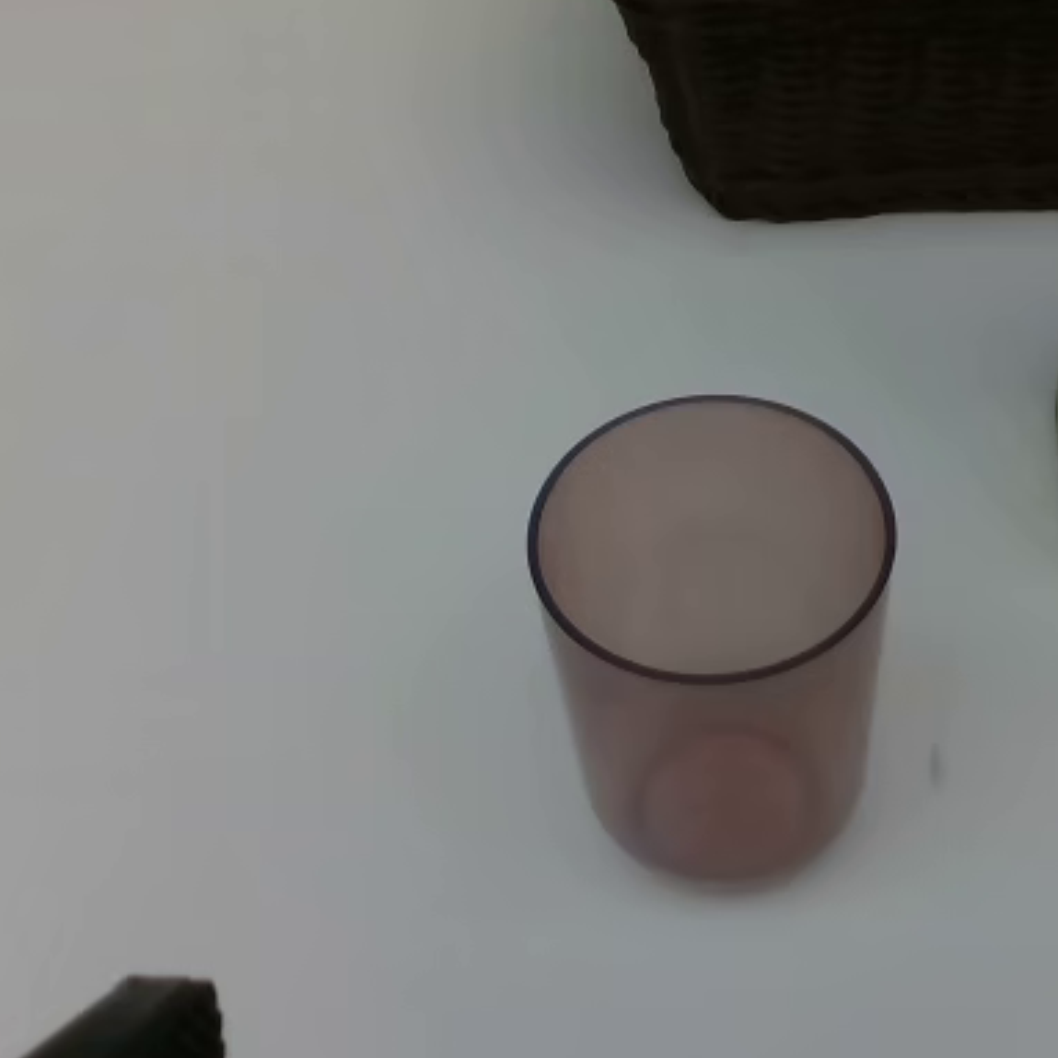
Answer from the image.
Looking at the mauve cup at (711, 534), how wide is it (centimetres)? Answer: 6.5
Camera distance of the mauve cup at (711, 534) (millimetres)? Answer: 362
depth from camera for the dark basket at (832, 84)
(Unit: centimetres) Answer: 47.2
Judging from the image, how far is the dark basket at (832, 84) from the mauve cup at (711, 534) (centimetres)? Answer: 17.5
